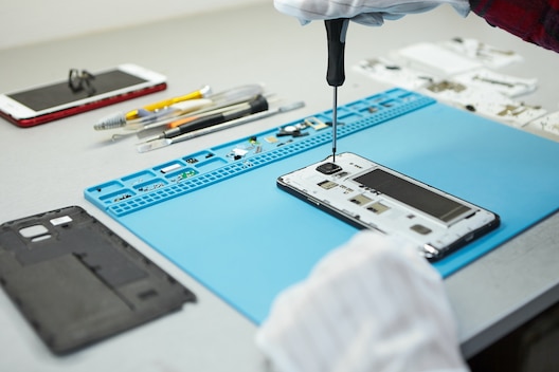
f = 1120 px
> How much distance separates the camera from the phone screen panel?
[1] 213.7 cm
[2] 939.1 cm
[3] 448.0 cm
[4] 101.9 cm
4
> The blue silicone repair mat @ [292, 233] is how far from the phone screen panel @ [72, 95]?
[1] 52.7 cm
[2] 33.9 cm
2
> What's farther from the viewpoint: the screwdriver shaft or the spot at pixel [17, 51]?
[1] the screwdriver shaft
[2] the spot at pixel [17, 51]
2
> Let me know the depth of the blue silicone repair mat.
[1] 77.6 cm
[2] 115.0 cm
1
> Which is closer to the camera if you compare the spot at pixel [238, 279] and the spot at pixel [91, 182]?
[1] the spot at pixel [238, 279]
[2] the spot at pixel [91, 182]
1
> Now find how far the screwdriver shaft @ [335, 123] is from the disassembled smartphone @ [391, 203].
[1] 8.5 cm
[2] 32.8 cm
[3] 16.7 cm
[4] 64.3 cm
1
